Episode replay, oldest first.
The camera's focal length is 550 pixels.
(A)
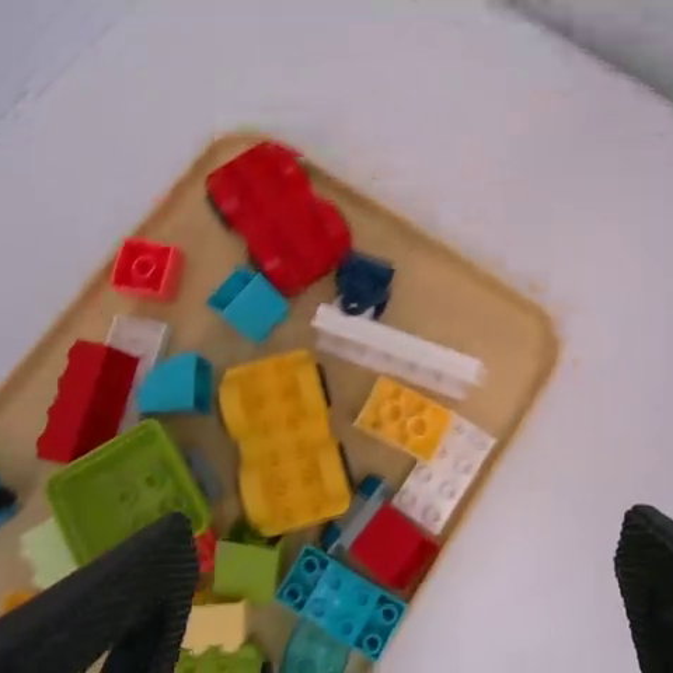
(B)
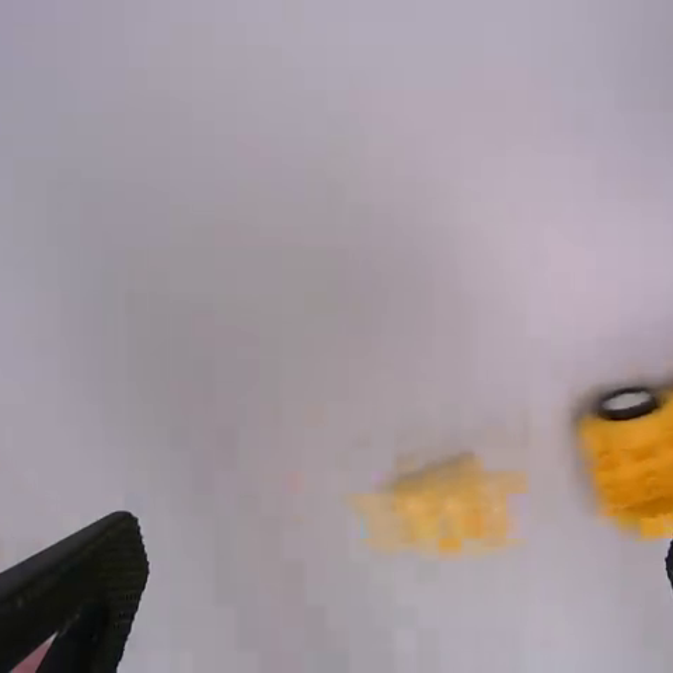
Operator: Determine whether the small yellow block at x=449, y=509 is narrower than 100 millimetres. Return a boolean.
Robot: true
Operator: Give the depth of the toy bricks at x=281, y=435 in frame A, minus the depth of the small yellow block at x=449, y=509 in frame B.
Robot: 71 millimetres
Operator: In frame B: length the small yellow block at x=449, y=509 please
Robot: 75 millimetres
